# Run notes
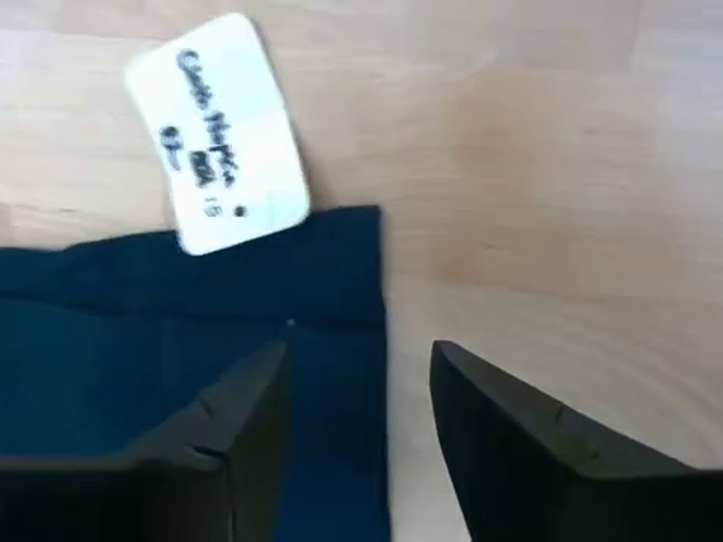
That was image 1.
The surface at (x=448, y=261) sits 11.3 cm from the camera.
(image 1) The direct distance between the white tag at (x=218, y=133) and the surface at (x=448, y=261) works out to 6.2 cm.
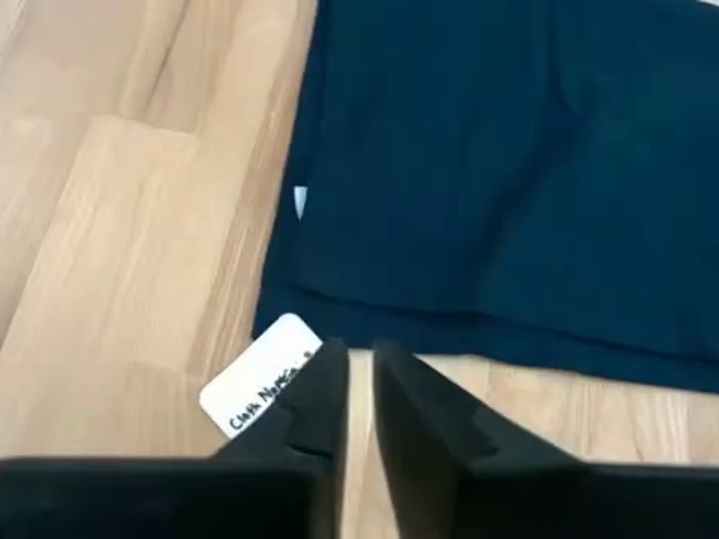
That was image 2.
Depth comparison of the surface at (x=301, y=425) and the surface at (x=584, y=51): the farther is the surface at (x=584, y=51).
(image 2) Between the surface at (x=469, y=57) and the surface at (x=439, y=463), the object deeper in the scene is the surface at (x=469, y=57).
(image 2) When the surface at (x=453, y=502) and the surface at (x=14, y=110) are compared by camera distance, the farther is the surface at (x=14, y=110).
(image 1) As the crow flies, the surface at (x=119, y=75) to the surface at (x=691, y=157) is 12.6 cm.
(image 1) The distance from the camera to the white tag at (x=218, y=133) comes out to 11.4 cm.
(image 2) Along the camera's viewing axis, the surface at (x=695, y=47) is 29.1 cm out.
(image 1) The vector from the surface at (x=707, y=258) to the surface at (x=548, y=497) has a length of 6.8 cm.
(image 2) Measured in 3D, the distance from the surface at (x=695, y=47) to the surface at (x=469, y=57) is 14.2 cm.
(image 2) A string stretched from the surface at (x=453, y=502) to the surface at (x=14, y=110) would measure 22.4 cm.
